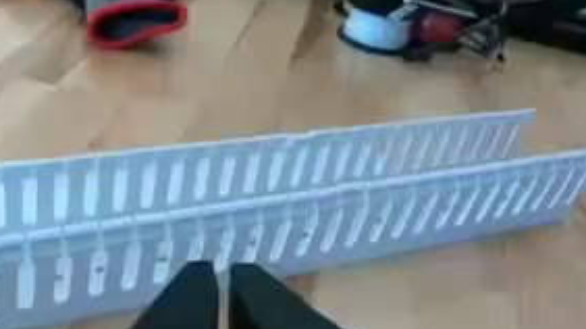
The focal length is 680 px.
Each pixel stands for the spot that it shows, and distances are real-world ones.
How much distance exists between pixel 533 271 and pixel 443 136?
0.299 feet

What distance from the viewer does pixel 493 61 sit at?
2.143ft

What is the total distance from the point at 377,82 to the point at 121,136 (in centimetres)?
23.9

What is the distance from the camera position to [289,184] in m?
0.369

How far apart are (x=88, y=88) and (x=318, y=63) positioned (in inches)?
8.14

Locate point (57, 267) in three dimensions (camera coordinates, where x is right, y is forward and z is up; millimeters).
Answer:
(-90, 246, -39)

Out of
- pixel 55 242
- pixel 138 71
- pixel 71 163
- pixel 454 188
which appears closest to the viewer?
pixel 55 242

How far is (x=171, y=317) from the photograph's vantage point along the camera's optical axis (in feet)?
0.268

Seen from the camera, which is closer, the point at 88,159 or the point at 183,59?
the point at 88,159

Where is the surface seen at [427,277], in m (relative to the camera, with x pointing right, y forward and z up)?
(0.062, 0.341, -0.055)

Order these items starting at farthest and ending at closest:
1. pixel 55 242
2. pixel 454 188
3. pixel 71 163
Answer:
1. pixel 454 188
2. pixel 71 163
3. pixel 55 242

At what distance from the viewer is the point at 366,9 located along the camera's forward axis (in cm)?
61.1

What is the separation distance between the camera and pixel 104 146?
382 millimetres

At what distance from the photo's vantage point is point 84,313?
0.267 metres

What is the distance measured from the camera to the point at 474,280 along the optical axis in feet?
1.143

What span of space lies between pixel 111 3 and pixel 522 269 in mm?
329

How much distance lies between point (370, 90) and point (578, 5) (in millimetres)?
292

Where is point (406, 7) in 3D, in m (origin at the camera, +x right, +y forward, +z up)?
(0.096, 0.628, 0.139)

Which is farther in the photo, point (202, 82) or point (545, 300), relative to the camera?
point (202, 82)

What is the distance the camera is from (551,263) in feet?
1.228

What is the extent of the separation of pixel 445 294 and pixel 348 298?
50mm

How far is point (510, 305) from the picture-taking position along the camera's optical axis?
33.8 cm

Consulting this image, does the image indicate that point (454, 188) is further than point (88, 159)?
Yes
